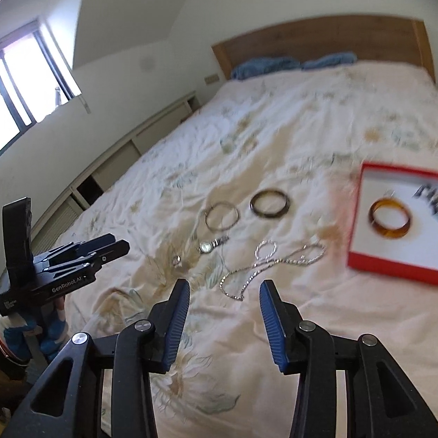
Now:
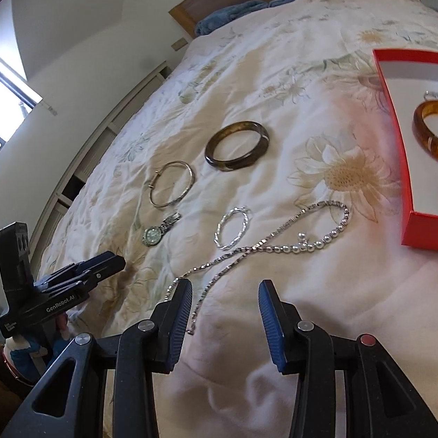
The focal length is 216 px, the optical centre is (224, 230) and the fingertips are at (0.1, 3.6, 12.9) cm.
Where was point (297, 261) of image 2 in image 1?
[299, 268]
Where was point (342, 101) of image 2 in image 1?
[335, 192]
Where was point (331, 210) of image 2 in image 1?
[317, 248]
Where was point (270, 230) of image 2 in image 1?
[288, 253]
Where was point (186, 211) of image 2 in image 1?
[235, 236]
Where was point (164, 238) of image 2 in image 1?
[216, 249]
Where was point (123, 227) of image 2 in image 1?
[180, 236]
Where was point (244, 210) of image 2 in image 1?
[273, 242]
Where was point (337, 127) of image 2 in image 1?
[328, 208]
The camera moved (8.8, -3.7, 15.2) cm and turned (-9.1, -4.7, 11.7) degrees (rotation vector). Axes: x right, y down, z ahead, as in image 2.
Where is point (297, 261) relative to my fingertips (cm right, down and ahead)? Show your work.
In image 1: (299, 268)
Lens distortion: small
Corrected for the turn = (299, 268) rotated by (9.1, 4.7, -11.7) degrees = (321, 216)
Shift in y = 216 - 261 = -45 px
Pixels from centre = 216 - 230 = -14 px
Depth = (focal length · move down - pixels from centre · move ahead) / shift = (216 · (-3.7) - (-14) · 15.2) / (-45) = (-799.2 - (-212.8)) / (-45) = -586.4 / (-45) = 13.0 cm
Right of the camera ≈ 4.6 cm
Down from the camera ≈ 2.0 cm
From the fingertips = (right, down, depth) - fingertips = (4.6, 2.0, 13.0) - (0.1, 3.6, 12.9) = (4.5, -1.6, 0.1) cm
Between the fingers? maybe
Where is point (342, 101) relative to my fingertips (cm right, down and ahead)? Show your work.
In image 1: (335, 192)
Lens distortion: too large to triangulate
Depth ≈ 15.8 cm
Right of the camera ≈ 11.5 cm
Down from the camera ≈ -12.6 cm
From the fingertips = (right, down, depth) - fingertips = (11.5, -12.6, 15.8) - (0.1, 3.6, 12.9) = (11.4, -16.2, 2.9) cm
Between the fingers? no
